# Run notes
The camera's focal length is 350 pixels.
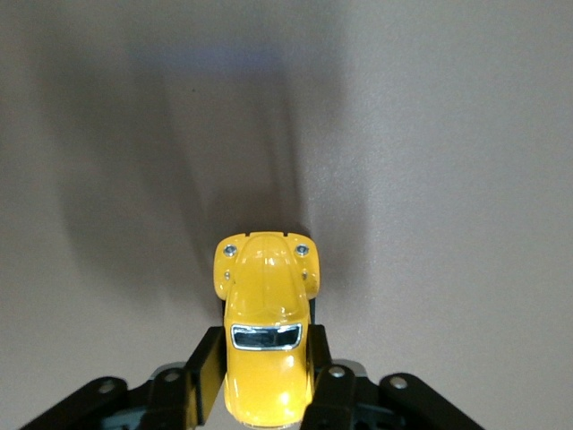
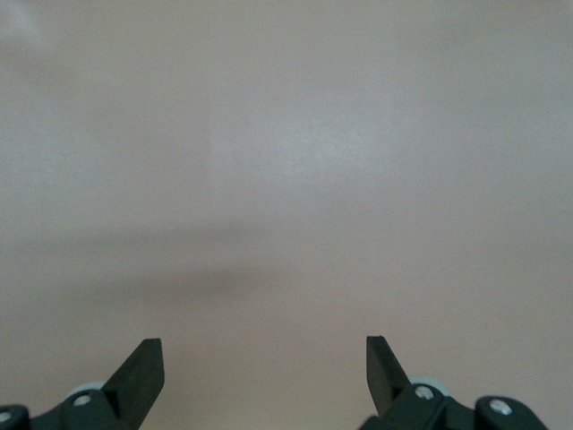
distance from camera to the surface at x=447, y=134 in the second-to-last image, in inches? about 5.7 in
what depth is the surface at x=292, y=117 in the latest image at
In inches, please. about 24.7 in
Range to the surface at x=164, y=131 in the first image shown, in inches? about 5.6 in
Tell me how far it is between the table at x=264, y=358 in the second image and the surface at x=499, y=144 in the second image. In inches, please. about 23.9 in
